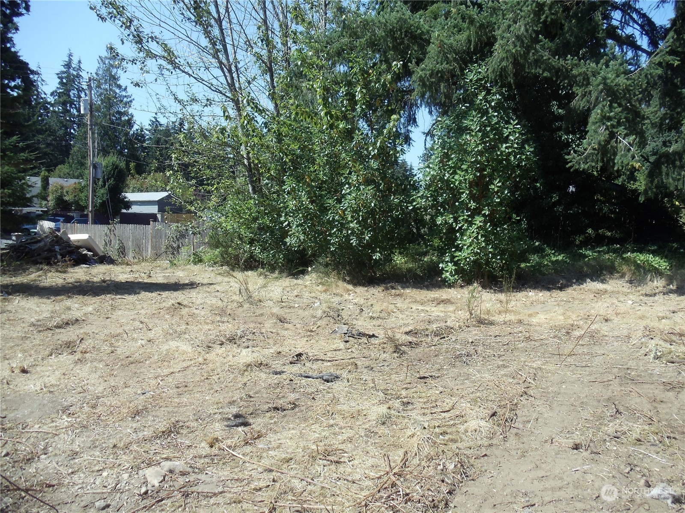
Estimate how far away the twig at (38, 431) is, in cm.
665.4
